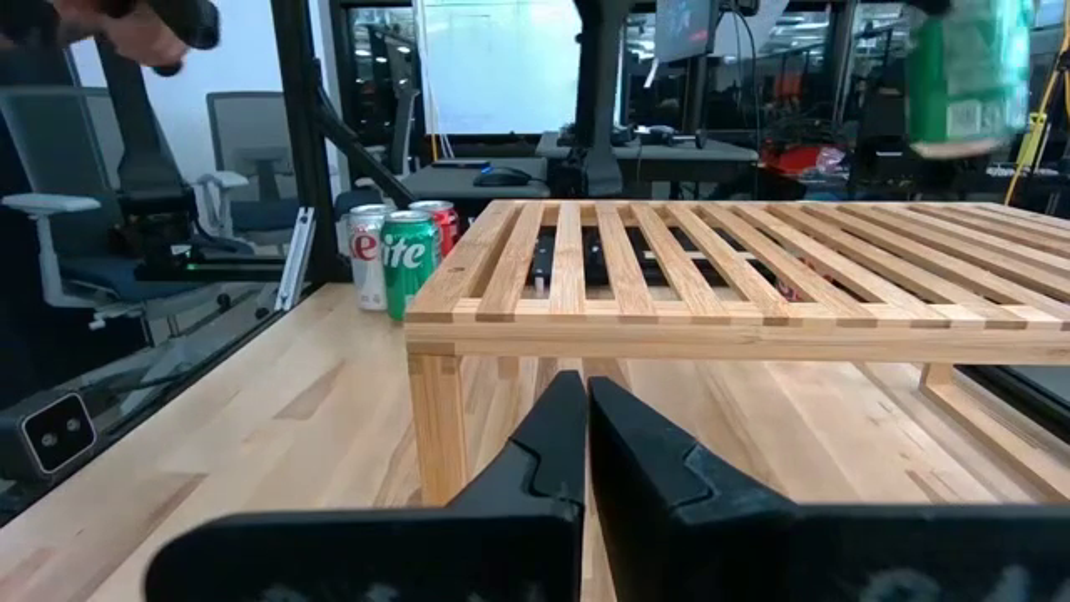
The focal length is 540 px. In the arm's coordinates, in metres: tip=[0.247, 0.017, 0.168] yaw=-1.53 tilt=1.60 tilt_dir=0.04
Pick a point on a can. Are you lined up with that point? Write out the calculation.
Can: pixel (968, 76)
Spot straight below the gripper: below the picture
Gap right in the picture ≈ 0.259 m
Gap up in the picture ≈ 0.276 m
Picture right, in the arm's axes = (cos(yaw), sin(yaw)) = (cos(-1.53), sin(-1.53)) = (0.041, -0.999)
Picture up, in the arm's axes = (-sin(yaw), cos(yaw)) = (0.999, 0.041)
Move = gap right * picture right + gap up * picture up = 0.259 * (0.041, -0.999) + 0.276 * (0.999, 0.041) = (0.286, -0.247) m
Goal = tip + move = (0.247, 0.017) + (0.286, -0.247) = (0.533, -0.230) m
Length of the move = sqrt(0.286^2 + (-0.247)^2) = 0.378 m
Lined up (within 0.02 m)? 0.378 >= 0.02, so no
